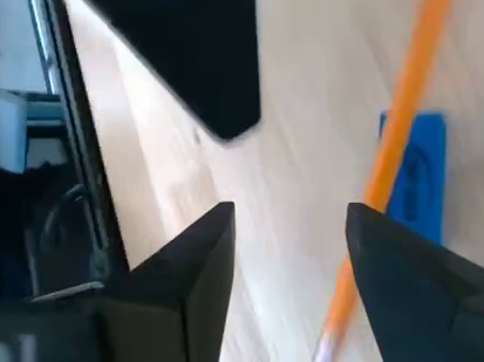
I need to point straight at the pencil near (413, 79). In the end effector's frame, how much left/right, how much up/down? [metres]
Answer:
Right by 0.041 meters; up by 0.033 meters.
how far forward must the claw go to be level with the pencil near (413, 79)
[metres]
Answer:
0.033 meters.
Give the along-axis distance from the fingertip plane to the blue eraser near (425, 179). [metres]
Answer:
0.018 meters.
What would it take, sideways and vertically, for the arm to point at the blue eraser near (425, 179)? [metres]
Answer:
Right by 0.044 meters; up by 0.002 meters.
